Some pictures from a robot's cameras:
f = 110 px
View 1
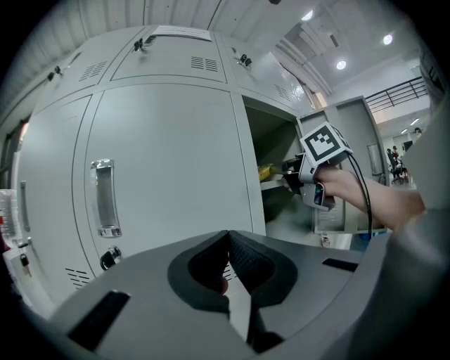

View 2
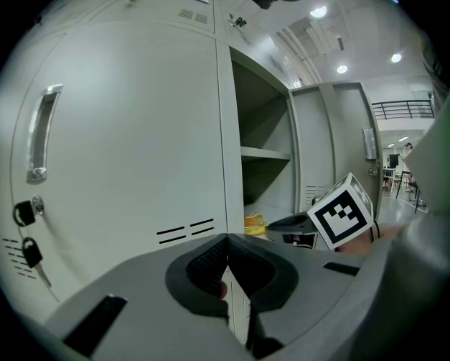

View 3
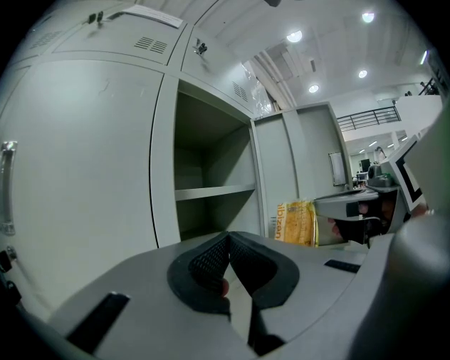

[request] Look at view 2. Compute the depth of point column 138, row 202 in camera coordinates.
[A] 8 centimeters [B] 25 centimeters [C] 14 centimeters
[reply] [A] 8 centimeters
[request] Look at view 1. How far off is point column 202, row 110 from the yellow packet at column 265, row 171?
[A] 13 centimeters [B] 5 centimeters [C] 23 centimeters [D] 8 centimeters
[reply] [C] 23 centimeters
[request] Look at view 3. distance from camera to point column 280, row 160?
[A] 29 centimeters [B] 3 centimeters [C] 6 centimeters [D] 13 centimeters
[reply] [A] 29 centimeters
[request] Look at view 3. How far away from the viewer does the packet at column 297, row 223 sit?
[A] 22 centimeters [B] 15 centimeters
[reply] [B] 15 centimeters
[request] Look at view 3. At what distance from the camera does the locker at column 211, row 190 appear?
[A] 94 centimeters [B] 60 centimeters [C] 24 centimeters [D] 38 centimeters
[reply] [C] 24 centimeters
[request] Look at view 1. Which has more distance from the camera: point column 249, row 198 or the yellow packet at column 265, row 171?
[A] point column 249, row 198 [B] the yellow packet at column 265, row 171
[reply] [B] the yellow packet at column 265, row 171
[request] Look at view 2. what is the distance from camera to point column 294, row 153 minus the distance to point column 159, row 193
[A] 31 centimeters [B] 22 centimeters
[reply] [B] 22 centimeters
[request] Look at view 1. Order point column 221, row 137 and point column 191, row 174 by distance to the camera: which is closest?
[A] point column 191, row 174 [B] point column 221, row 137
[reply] [A] point column 191, row 174
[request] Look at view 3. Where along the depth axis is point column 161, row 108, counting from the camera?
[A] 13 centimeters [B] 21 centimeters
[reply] [A] 13 centimeters
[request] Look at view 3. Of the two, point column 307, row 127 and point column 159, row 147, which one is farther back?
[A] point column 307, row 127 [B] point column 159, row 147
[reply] [A] point column 307, row 127
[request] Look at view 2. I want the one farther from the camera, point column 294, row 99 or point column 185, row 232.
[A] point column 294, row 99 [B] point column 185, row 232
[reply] [A] point column 294, row 99
